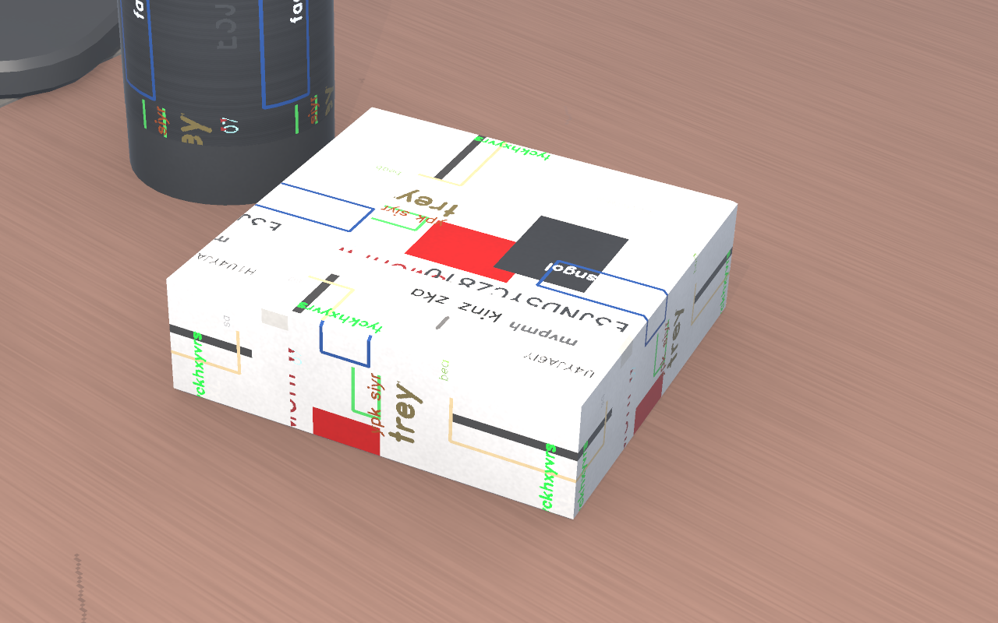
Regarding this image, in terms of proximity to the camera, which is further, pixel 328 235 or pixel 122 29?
pixel 122 29

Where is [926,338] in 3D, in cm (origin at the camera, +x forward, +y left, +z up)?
(40.2, -8.7, -0.5)

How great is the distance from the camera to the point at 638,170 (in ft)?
1.500

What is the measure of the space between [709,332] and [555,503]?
0.226 ft

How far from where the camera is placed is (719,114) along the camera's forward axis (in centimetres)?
48.2

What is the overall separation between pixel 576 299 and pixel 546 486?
1.43 inches

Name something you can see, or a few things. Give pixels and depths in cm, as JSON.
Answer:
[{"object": "box", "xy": [456, 305], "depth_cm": 35.8}]

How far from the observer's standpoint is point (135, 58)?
0.427 m

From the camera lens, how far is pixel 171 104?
16.75 inches

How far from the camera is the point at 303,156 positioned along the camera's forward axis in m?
0.439

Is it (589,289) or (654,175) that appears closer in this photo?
(589,289)

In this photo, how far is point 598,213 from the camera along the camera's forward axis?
38.8 cm

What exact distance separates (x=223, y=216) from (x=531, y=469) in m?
0.119

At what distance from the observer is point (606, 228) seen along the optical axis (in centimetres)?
38.3

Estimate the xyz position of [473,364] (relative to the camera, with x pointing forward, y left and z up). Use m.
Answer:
(0.343, 0.004, -0.009)

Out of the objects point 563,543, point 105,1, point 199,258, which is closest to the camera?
point 563,543

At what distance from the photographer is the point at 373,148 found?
40.7 cm

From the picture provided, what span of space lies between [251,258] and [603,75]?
0.512ft
